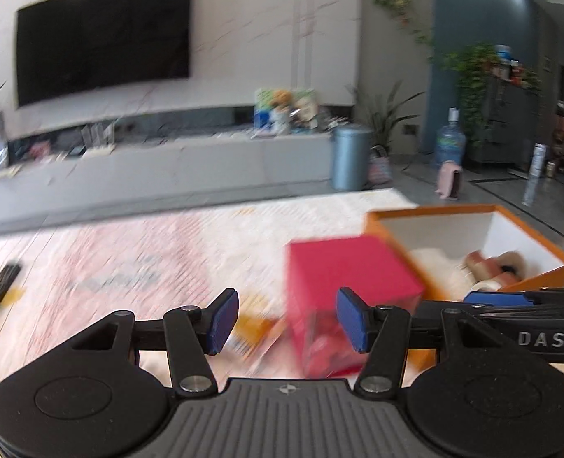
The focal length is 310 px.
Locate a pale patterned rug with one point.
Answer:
[142, 251]

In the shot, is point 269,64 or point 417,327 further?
point 269,64

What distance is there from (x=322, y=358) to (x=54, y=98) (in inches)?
81.46

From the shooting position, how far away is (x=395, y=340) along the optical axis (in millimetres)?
79

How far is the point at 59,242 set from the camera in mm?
509

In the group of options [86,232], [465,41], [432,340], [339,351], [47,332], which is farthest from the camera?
[465,41]

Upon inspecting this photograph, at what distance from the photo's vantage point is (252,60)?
1706mm

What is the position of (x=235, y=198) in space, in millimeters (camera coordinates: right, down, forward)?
(-260, -168, 1706)

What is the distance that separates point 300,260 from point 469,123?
8.898ft

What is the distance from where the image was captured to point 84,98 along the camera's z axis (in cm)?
147.3

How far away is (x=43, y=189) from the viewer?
4.631ft

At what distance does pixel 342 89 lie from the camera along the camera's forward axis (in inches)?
77.31

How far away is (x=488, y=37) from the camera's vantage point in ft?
6.622

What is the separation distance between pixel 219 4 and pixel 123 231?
163.5 cm

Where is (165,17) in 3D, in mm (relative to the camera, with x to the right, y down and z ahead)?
(-666, -1186, 1341)

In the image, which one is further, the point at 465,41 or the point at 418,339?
the point at 465,41

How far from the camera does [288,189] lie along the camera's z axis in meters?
1.830

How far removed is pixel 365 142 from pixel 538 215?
1.396 m
